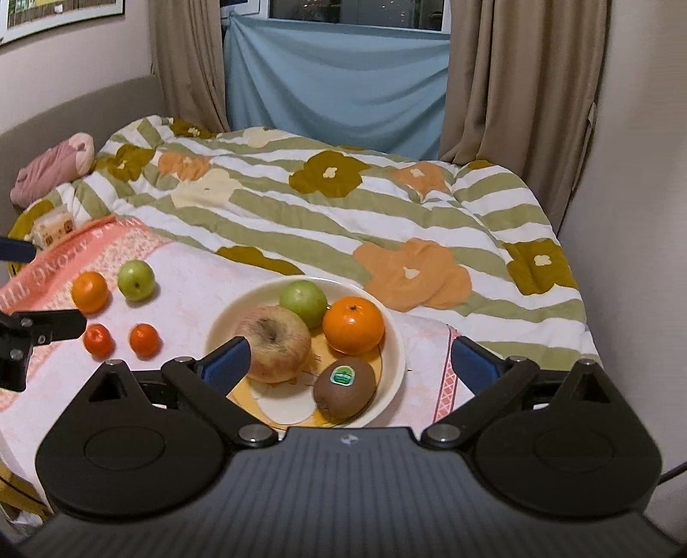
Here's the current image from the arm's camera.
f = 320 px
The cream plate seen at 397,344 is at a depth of 312 millimeters.
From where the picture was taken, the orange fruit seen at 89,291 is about 325 millimeters away.
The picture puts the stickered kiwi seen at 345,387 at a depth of 259 millimeters.
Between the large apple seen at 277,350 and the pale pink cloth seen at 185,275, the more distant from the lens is the pale pink cloth.
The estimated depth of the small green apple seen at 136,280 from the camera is 350 millimeters.
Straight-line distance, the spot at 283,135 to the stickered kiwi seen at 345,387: 1224 millimeters.
